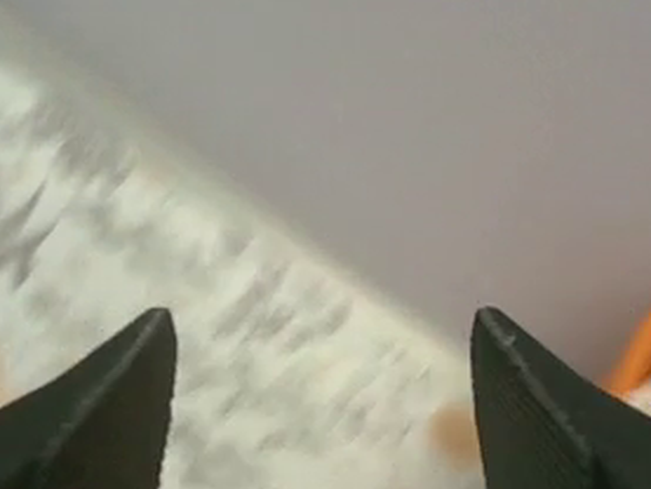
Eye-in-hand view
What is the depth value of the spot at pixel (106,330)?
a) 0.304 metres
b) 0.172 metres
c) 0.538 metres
c) 0.538 metres
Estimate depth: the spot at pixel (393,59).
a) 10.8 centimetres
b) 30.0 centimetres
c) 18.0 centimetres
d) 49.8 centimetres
d) 49.8 centimetres
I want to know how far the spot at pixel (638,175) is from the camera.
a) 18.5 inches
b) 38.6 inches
a) 18.5 inches
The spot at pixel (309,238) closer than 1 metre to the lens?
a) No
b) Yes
b) Yes
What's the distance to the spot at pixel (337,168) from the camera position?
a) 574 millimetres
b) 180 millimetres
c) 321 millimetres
a) 574 millimetres
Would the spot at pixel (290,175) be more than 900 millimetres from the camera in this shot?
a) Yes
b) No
b) No
